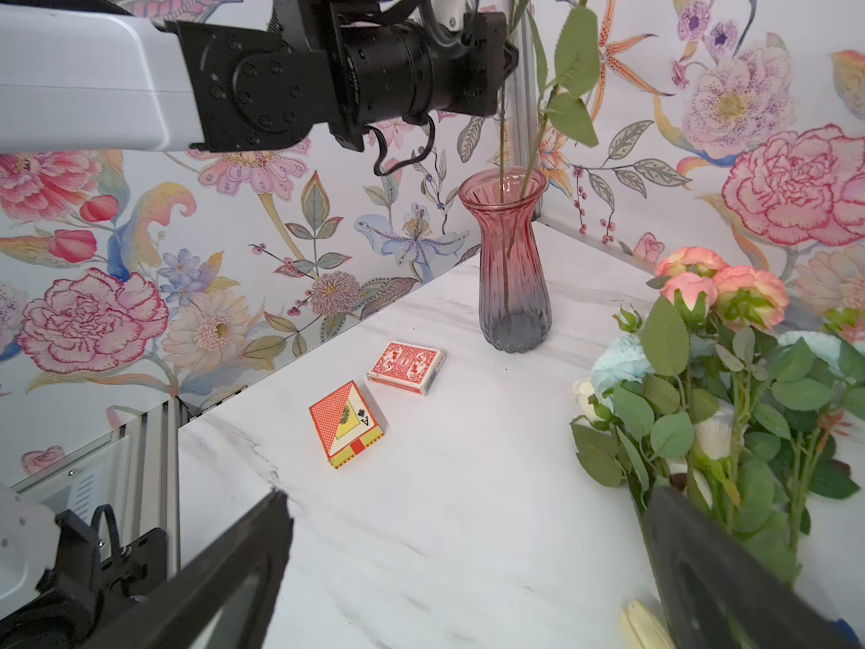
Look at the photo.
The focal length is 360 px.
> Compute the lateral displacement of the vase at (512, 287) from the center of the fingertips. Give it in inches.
It's 2.1 inches right.
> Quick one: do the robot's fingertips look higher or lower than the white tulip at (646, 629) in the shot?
In the shot, the robot's fingertips appear higher than the white tulip at (646, 629).
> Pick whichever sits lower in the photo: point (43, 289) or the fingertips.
The fingertips are lower in the photo.
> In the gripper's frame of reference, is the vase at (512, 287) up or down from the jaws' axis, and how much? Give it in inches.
For the arm to point straight at the vase at (512, 287), its up/down shift in the gripper's own frame is 3.5 inches down.
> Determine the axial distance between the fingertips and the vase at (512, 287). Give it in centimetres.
35.5 centimetres along the approach axis.
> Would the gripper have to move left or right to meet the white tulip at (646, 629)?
Hmm, right.
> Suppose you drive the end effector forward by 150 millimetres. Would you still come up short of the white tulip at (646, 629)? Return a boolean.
false
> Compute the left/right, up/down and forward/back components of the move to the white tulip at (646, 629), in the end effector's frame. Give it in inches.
Move 5.1 inches right, 8.8 inches down and 3.1 inches forward.
